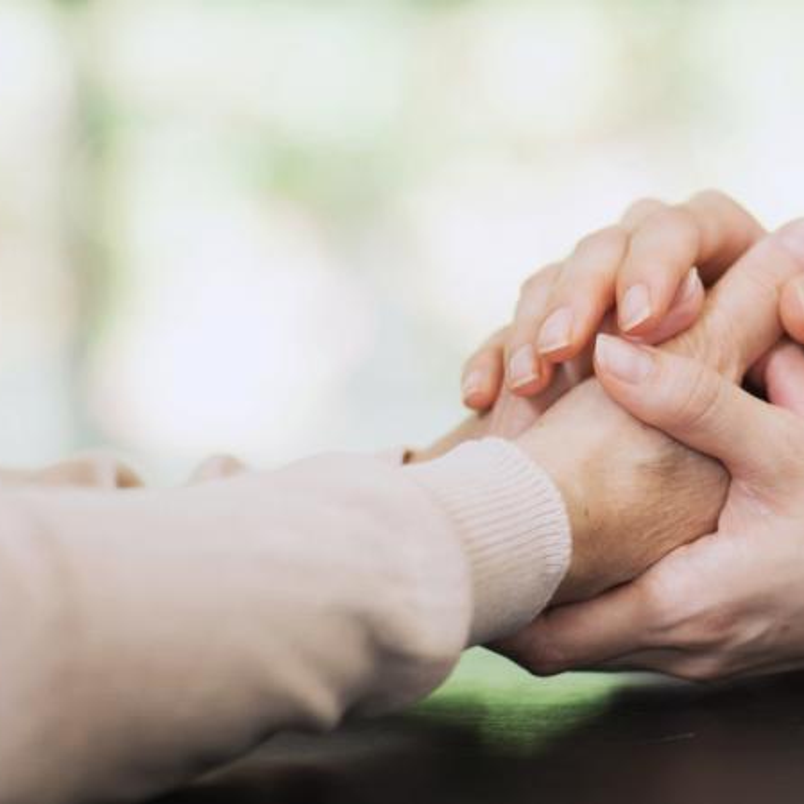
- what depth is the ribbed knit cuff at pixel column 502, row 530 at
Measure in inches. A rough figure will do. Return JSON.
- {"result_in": 37}
